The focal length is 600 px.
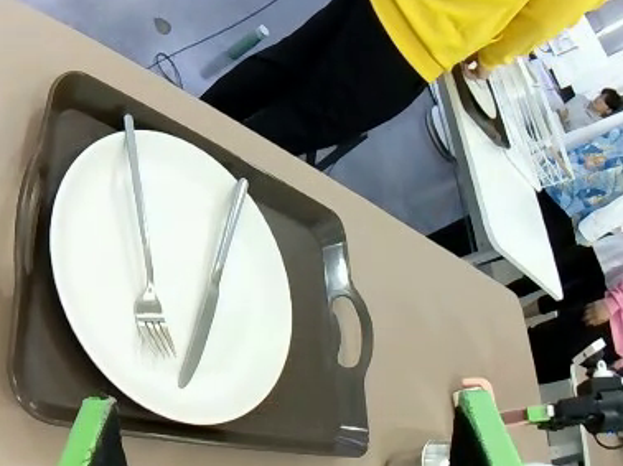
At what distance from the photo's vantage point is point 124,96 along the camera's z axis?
19.48 inches

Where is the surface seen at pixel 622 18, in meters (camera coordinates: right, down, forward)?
(2.184, -1.494, 3.619)

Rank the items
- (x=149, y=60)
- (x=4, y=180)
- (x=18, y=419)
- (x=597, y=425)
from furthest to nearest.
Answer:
(x=149, y=60)
(x=597, y=425)
(x=4, y=180)
(x=18, y=419)

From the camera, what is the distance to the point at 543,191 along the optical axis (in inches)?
84.50

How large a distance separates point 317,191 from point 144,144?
28.8 cm

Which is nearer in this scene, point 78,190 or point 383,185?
point 78,190

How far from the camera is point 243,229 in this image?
567mm

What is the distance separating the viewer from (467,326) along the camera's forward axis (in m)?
0.984

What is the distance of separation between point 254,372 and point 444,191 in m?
3.030

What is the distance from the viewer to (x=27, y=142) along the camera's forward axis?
0.428 m

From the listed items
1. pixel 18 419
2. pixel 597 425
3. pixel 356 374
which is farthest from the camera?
pixel 597 425

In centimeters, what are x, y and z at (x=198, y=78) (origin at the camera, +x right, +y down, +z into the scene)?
(-36.9, -51.4, 191.0)

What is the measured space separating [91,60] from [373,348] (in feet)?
1.374

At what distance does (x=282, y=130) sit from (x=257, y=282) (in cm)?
75.2

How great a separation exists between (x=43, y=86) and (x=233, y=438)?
0.336m

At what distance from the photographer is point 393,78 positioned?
113.1 centimetres

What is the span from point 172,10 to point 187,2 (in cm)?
11.3

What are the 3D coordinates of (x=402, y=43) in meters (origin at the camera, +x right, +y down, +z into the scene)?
(0.173, -0.354, 1.075)

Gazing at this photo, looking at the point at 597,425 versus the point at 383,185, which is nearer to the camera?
the point at 597,425

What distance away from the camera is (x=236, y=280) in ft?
1.772

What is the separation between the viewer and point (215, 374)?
0.479 m

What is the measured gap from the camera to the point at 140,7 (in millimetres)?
1807
